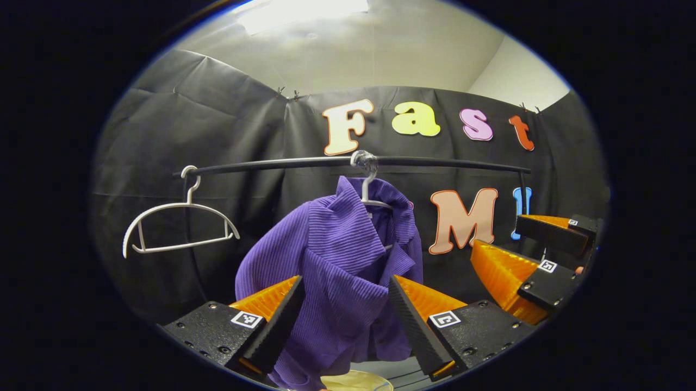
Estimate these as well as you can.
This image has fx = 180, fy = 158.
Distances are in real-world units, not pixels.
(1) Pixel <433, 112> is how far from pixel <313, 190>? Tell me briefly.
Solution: Estimated: 72.5 centimetres.
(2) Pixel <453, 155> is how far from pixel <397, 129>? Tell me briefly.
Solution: Estimated: 28.1 centimetres.
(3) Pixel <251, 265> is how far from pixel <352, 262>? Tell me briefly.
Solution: Estimated: 9.9 centimetres.
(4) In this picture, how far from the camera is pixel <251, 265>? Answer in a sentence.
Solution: I'd estimate 13.8 centimetres.
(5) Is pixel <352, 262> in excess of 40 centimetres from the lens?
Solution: No
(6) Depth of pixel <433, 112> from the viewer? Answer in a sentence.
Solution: I'd say 67.4 centimetres.
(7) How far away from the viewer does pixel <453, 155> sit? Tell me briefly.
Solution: About 62.5 centimetres.
